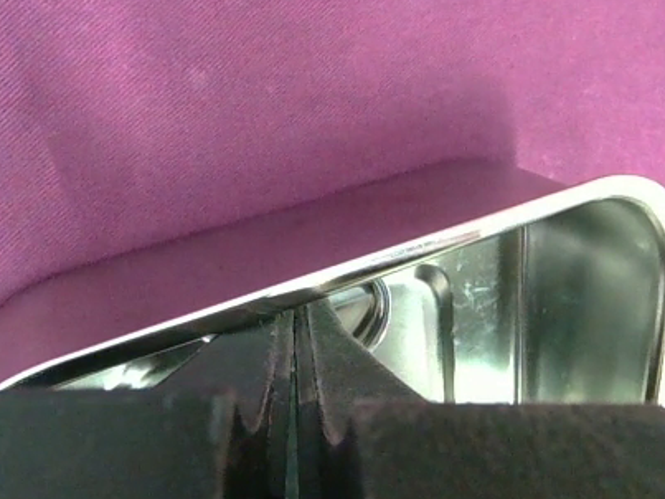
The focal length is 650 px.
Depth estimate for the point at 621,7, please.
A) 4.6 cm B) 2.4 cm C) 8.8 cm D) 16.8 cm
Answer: D
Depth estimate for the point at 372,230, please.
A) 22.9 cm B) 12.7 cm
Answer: B
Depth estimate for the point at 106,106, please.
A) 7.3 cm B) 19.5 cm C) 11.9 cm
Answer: C
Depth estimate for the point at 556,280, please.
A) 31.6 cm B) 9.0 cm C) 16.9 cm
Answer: C
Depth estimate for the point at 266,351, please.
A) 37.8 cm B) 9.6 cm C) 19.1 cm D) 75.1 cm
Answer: B
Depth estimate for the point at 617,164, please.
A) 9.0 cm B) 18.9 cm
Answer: B
